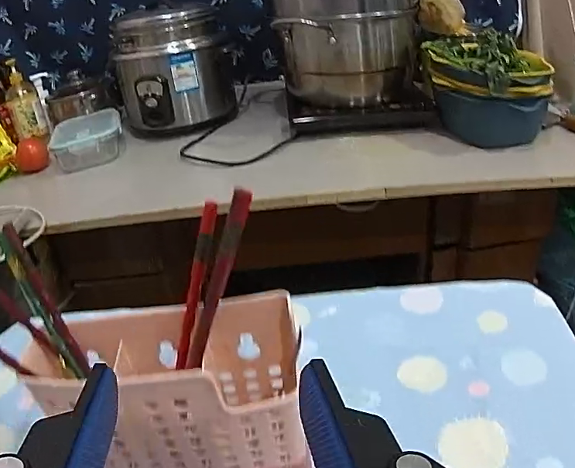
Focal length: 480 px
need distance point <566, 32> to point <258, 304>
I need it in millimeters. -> Approximately 1082 millimeters.
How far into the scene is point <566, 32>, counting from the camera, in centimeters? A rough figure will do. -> Approximately 94 centimeters.
